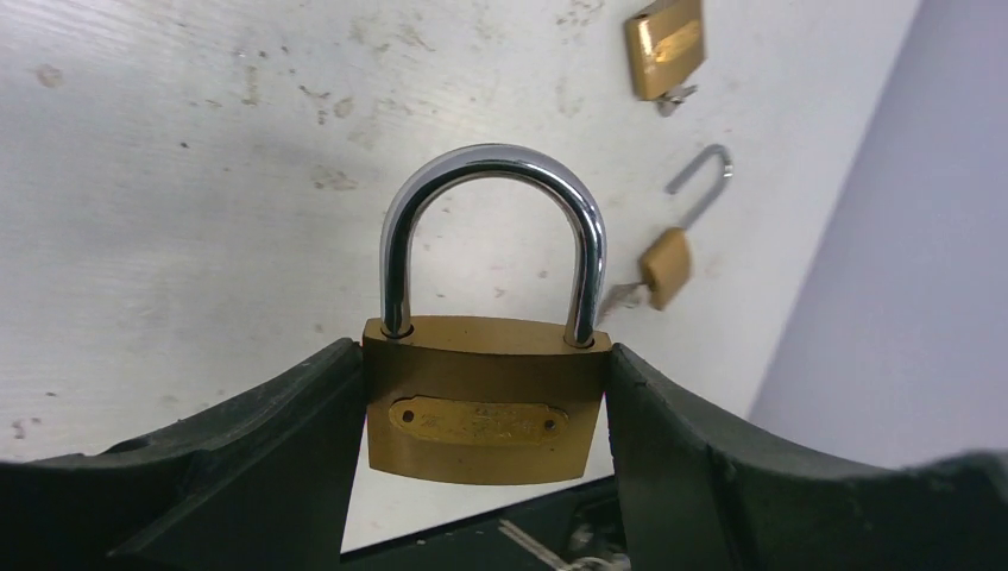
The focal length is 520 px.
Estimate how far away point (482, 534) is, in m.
0.409
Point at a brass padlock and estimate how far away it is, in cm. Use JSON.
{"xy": [484, 383], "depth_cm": 14.0}
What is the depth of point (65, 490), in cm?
4.6
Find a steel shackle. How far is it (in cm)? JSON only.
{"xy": [480, 161], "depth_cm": 12.8}
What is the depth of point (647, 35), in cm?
31.3
